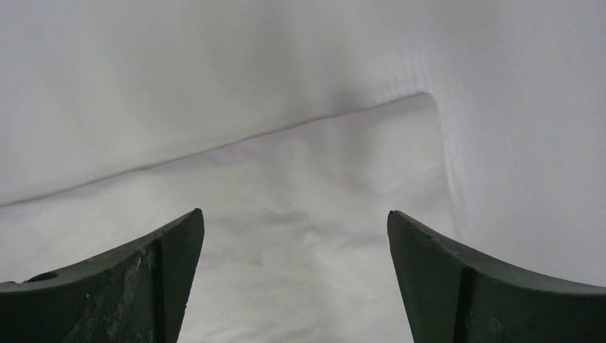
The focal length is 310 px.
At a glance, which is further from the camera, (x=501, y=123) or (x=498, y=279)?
(x=501, y=123)

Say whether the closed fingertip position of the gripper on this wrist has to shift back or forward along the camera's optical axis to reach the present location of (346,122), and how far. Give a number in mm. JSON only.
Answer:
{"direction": "forward", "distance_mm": 70}

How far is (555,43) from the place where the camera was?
189mm

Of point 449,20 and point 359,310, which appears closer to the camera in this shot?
point 449,20

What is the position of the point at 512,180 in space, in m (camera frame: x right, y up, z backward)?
(0.147, -0.005, -0.215)

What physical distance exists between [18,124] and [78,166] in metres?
0.059

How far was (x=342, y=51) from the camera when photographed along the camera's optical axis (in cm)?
20.6

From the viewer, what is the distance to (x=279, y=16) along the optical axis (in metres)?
0.206

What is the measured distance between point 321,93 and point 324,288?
0.158 meters

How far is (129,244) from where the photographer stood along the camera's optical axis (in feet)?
0.321

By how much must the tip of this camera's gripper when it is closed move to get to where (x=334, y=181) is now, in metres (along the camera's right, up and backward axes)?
(0.028, 0.015, -0.083)

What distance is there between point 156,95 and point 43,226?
0.571ft

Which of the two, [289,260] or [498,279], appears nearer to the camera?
[498,279]

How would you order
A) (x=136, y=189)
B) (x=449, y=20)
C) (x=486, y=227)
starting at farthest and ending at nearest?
(x=136, y=189) → (x=486, y=227) → (x=449, y=20)

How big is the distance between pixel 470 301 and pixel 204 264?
234 mm

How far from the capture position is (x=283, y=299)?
267 millimetres

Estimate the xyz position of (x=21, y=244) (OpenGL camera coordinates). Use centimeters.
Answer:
(-26.8, -6.8, -29.0)

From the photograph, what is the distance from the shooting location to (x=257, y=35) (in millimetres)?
211

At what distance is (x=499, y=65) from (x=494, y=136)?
0.046 metres

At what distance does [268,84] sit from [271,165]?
0.059m

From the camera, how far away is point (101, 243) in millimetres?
277

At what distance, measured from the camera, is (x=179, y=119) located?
23.5 cm

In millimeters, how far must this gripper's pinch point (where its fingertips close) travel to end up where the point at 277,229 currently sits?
105

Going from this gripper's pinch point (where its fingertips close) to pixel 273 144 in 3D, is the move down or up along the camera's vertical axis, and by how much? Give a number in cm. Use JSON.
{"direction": "up", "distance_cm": 4.2}

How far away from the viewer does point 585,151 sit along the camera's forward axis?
204 mm

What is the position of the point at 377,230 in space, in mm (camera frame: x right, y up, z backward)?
(57, -44, -238)

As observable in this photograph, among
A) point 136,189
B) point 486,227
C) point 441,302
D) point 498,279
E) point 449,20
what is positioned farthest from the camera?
point 136,189
